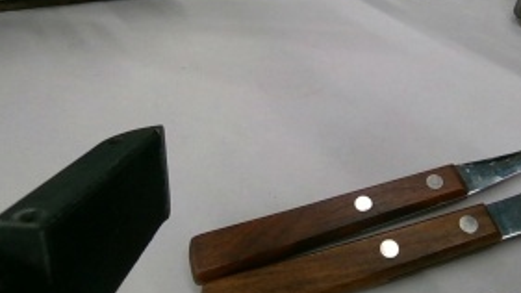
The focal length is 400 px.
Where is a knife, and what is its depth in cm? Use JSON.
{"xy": [306, 280], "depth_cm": 12.3}
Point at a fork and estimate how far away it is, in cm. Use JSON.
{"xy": [243, 245], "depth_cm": 13.2}
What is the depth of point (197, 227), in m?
0.150
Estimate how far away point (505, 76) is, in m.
0.182
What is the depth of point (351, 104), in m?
0.181
